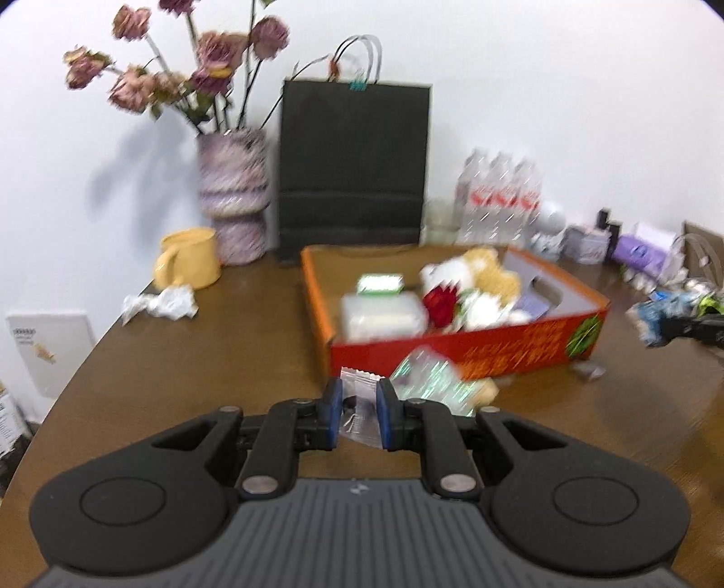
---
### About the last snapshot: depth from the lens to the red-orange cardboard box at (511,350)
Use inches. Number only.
11.6

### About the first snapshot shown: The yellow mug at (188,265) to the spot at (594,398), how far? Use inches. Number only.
22.0

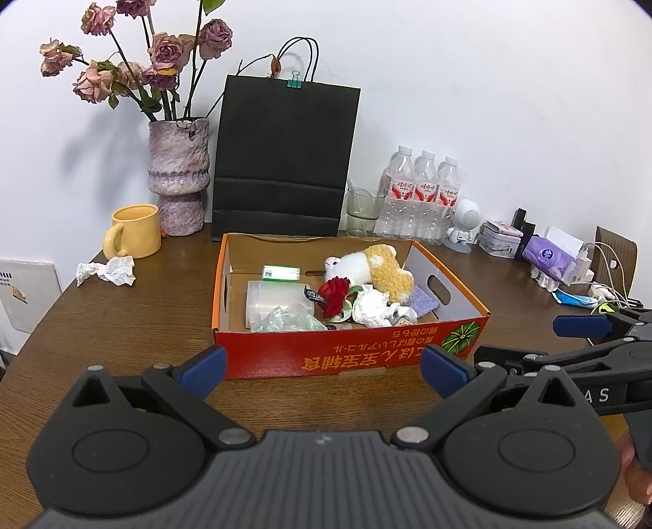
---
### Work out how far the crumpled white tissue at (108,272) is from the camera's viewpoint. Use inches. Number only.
15.8

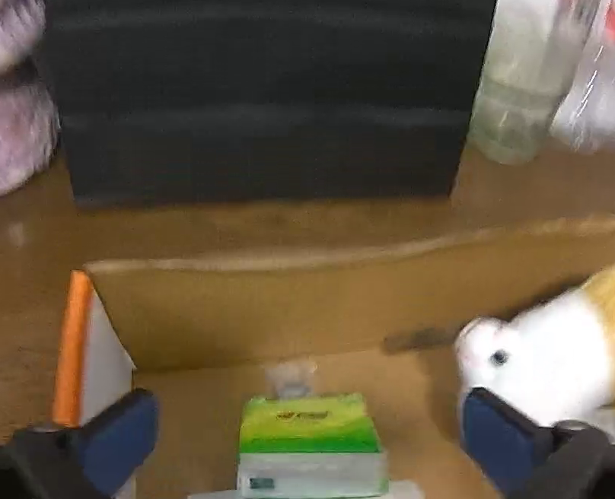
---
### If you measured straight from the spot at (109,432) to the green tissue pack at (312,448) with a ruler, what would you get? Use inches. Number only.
3.3

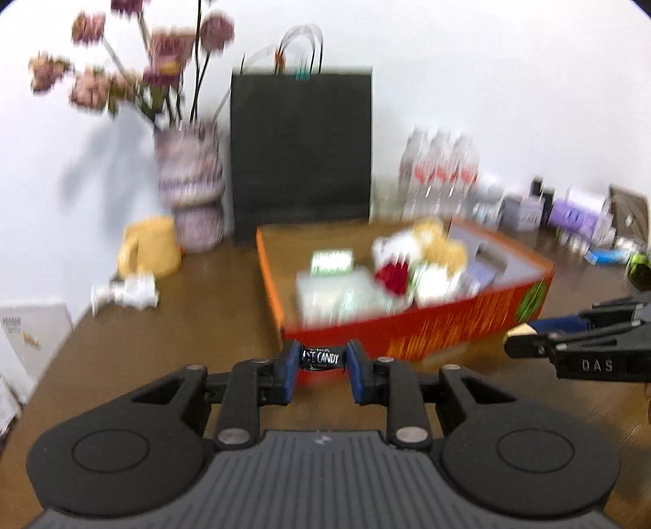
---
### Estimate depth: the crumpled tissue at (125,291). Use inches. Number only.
14.5

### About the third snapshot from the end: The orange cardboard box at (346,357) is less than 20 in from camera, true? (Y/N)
Y

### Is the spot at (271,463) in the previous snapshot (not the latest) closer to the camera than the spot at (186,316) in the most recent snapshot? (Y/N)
Y

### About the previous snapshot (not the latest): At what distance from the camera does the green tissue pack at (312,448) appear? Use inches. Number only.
7.0

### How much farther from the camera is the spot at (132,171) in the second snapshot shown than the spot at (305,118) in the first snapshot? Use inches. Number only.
4.2

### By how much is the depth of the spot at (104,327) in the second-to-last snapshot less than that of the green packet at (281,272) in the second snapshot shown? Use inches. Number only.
6.7

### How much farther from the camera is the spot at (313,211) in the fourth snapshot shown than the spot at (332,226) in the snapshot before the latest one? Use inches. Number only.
7.5

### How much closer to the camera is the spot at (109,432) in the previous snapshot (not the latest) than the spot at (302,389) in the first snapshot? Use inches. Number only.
7.5

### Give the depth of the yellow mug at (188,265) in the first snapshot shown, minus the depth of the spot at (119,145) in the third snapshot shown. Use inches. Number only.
5.2

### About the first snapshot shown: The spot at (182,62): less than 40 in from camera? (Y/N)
Y

